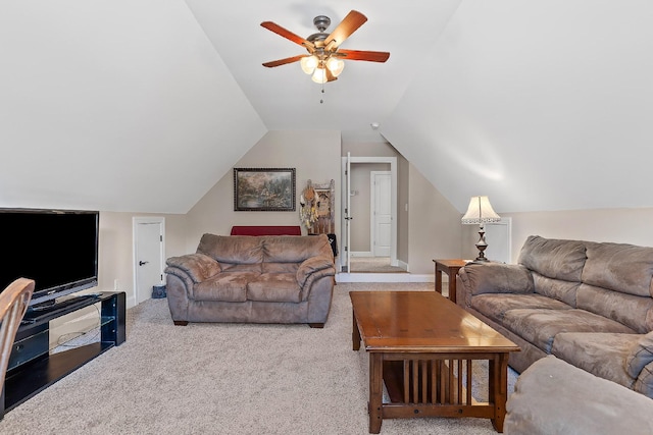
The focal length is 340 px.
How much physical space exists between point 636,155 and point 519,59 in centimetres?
98

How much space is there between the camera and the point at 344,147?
6.21 metres

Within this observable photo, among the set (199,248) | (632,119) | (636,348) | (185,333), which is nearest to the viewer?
(636,348)

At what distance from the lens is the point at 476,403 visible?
1.75 metres

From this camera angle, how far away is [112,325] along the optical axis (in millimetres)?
2818

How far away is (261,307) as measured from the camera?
3291mm

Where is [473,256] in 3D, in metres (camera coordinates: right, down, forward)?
(2.26, 0.59, 5.29)

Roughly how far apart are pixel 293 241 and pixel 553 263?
8.43 ft

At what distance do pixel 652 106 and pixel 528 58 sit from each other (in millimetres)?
748

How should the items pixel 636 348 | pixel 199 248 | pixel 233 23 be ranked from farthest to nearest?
pixel 199 248 → pixel 233 23 → pixel 636 348

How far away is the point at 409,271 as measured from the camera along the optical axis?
5691mm

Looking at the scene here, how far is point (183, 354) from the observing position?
2.67 metres

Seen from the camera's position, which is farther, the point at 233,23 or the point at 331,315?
the point at 331,315

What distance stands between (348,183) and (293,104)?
1673 millimetres

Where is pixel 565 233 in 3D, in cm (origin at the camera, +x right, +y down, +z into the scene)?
(232, 16, 335)

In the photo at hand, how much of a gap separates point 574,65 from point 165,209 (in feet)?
15.5

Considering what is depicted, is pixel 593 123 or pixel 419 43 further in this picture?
pixel 419 43

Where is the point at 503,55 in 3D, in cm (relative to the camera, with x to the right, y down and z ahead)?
(125, -115, 244)

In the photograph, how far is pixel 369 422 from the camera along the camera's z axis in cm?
173

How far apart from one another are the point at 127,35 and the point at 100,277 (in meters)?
2.42

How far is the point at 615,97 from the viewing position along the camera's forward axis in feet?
6.63

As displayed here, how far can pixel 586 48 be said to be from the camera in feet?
6.34

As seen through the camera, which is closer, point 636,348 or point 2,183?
point 636,348
